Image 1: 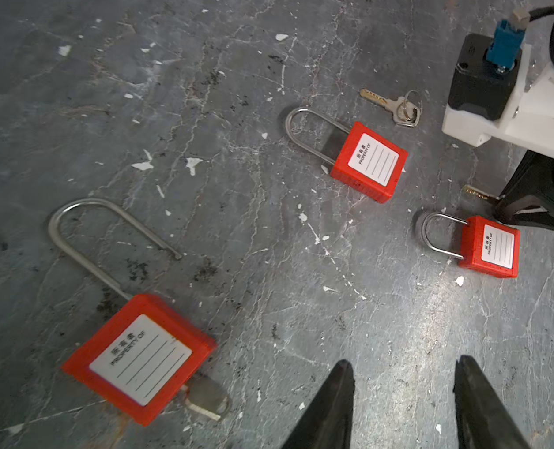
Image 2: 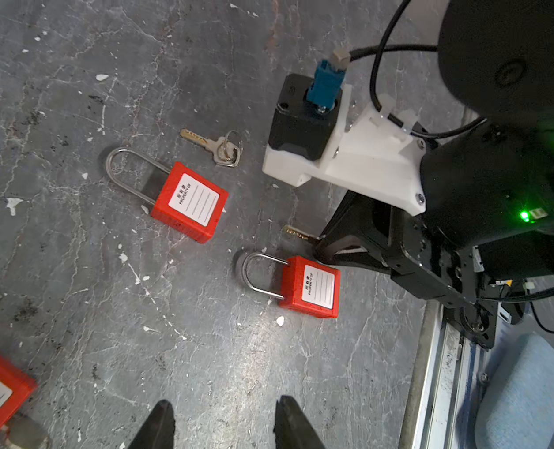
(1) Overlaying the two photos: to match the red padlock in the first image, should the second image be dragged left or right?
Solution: Right.
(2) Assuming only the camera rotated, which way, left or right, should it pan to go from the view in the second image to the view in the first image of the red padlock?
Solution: Left.
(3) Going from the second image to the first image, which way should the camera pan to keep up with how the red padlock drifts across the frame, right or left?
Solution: Right.
